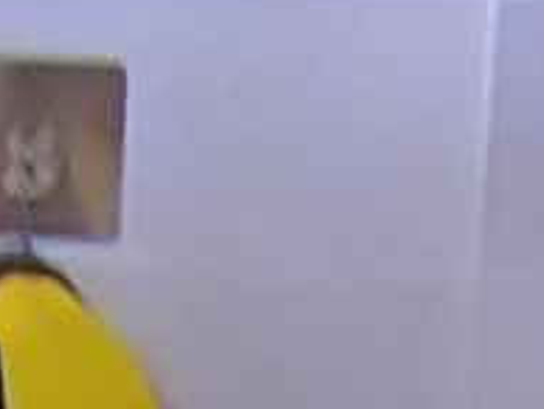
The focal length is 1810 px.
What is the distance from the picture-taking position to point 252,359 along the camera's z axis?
2.256 feet

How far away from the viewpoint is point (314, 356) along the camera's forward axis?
26.94 inches

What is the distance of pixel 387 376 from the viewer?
68.3 centimetres

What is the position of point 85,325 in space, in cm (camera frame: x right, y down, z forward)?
(-6.4, 4.2, 62.2)

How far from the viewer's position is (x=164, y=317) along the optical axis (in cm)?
68.5

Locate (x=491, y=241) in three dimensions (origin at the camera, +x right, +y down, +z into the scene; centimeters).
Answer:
(7.9, 1.3, 67.6)

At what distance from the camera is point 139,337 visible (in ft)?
2.26

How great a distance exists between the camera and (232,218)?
678 mm

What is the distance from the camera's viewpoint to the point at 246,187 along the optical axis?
676mm

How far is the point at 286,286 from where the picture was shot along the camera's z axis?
0.68 metres

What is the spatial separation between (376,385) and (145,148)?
4.83 inches

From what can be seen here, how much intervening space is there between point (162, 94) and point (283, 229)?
0.07 meters

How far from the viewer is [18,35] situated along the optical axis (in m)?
0.68

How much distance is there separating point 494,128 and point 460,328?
0.07 metres

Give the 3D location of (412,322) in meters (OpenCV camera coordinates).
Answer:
(0.051, 0.043, 0.679)
